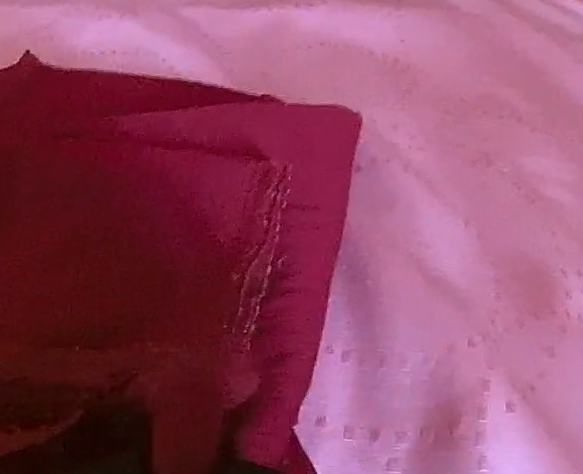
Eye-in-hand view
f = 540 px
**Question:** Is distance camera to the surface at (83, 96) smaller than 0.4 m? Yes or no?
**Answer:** yes

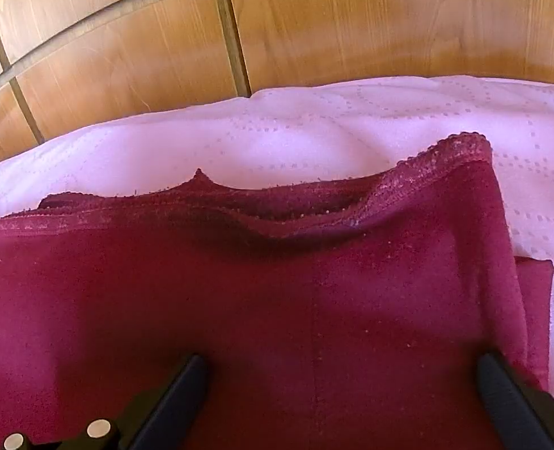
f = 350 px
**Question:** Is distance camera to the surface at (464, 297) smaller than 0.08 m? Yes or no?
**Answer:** no

